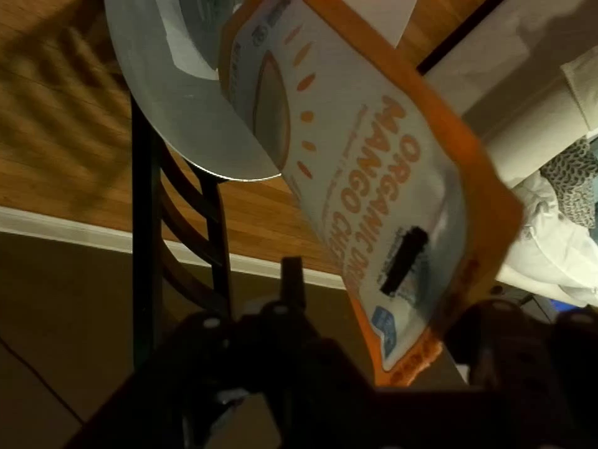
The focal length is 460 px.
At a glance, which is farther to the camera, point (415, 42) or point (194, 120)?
point (415, 42)

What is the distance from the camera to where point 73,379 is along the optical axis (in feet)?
4.741

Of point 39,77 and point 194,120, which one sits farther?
point 39,77

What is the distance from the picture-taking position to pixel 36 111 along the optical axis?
54.03 inches

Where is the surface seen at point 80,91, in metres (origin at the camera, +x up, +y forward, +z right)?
(0.406, 1.376, -0.668)

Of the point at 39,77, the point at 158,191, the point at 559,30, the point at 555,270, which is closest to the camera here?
the point at 158,191

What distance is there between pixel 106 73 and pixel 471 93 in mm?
1347

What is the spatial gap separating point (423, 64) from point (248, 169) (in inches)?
76.84

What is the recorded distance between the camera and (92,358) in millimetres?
1523

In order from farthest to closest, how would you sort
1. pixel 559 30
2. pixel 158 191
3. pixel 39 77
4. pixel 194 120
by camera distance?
pixel 559 30 → pixel 39 77 → pixel 158 191 → pixel 194 120

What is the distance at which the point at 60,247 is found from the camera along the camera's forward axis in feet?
5.537

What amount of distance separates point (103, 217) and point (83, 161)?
0.305 metres

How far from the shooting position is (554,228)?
181.0cm

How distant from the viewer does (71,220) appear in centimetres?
174.4

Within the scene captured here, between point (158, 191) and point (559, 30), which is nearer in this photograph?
point (158, 191)

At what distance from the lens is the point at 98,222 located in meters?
1.808

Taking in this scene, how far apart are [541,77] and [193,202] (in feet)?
4.221

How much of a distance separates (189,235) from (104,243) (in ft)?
3.264

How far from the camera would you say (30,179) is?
1539mm

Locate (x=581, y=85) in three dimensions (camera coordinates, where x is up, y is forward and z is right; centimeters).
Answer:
(42.9, 144.5, 87.3)

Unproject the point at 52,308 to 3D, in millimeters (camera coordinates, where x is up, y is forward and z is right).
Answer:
(-288, 1531, -843)

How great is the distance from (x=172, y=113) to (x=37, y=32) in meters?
1.165

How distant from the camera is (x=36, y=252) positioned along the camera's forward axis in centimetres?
161.4
